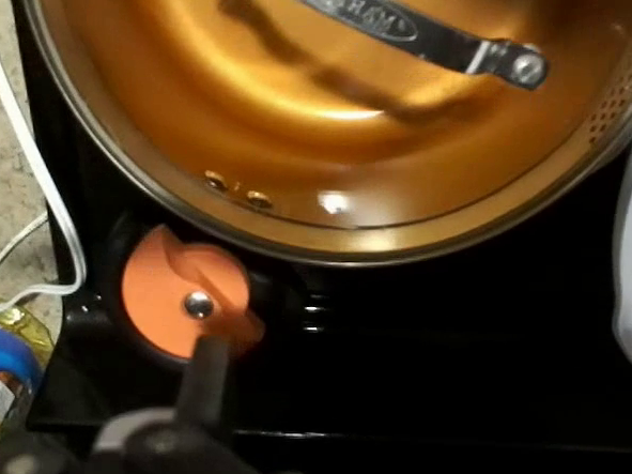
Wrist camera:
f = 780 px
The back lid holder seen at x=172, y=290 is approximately 6cm in width.
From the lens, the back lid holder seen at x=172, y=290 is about 31cm away.
